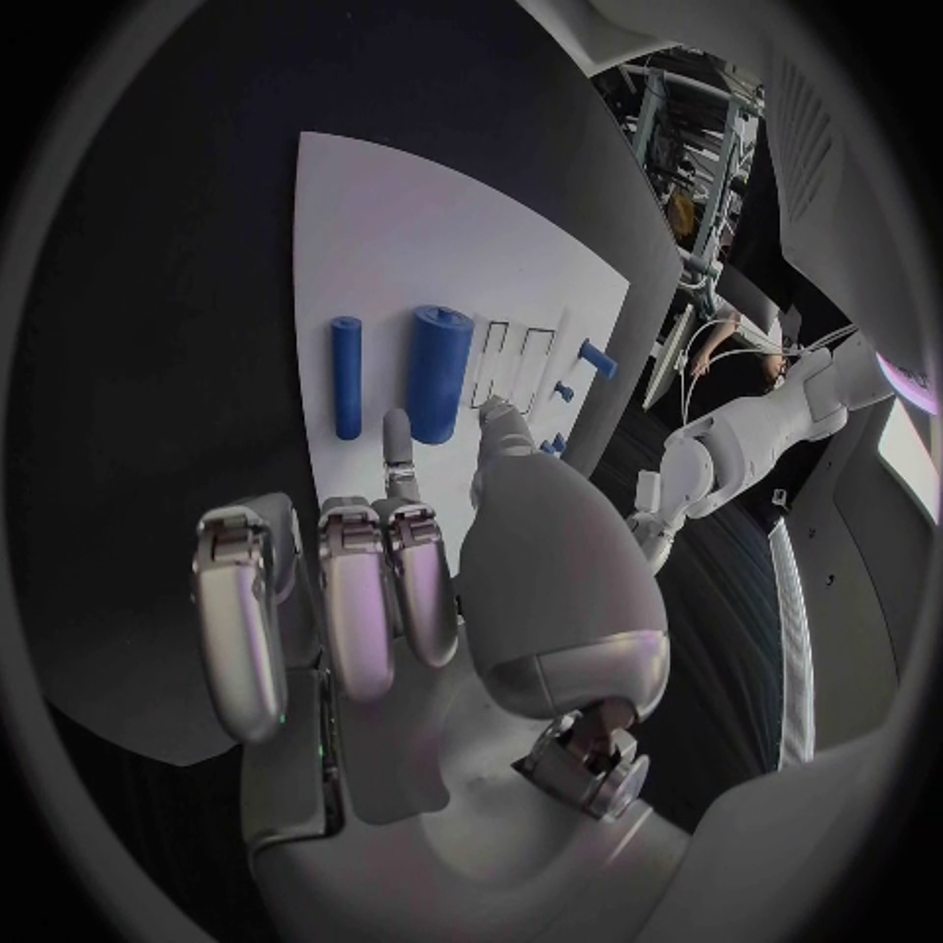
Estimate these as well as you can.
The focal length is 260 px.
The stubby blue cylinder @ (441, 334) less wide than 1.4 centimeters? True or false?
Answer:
False
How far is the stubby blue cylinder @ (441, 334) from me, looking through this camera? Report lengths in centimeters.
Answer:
I'd say 12 centimeters.
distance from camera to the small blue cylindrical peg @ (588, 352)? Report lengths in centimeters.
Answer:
The depth is 27 centimeters.
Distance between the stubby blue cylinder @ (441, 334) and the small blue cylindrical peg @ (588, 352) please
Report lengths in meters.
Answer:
About 0.22 meters apart.
